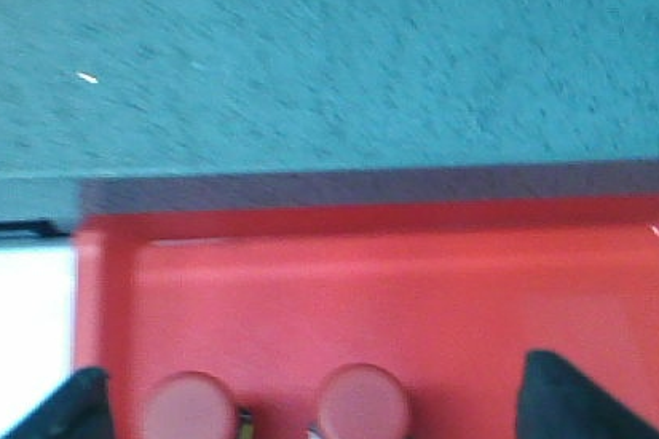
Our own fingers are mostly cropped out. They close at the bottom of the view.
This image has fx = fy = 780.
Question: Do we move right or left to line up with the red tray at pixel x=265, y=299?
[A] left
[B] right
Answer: [A]

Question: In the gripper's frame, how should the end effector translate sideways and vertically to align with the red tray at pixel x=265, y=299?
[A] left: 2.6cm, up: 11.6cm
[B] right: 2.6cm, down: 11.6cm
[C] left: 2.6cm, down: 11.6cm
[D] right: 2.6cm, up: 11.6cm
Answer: [C]

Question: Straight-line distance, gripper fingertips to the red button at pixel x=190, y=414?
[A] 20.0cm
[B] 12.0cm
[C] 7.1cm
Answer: [A]

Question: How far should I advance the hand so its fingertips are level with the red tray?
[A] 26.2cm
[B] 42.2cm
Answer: [A]

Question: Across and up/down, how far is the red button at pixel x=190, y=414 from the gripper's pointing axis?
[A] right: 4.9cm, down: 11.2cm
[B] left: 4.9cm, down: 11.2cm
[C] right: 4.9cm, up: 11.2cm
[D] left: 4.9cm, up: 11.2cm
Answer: [B]

